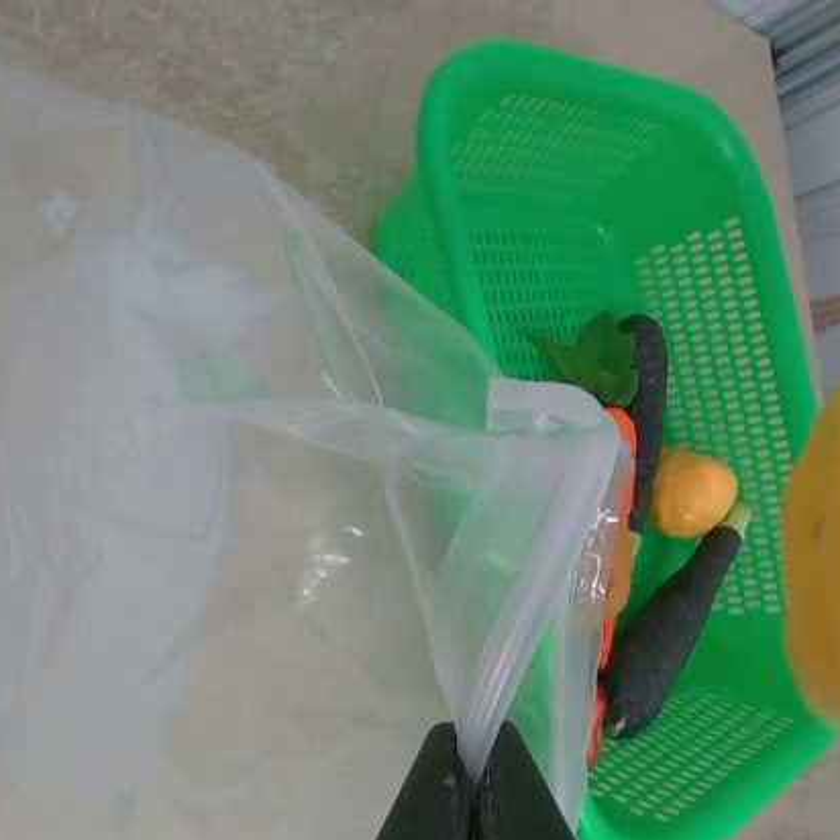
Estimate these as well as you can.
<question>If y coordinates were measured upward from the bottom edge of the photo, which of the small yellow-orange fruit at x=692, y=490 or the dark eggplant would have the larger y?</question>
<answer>the small yellow-orange fruit</answer>
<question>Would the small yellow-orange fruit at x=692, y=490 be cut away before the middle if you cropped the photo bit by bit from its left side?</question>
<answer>no</answer>
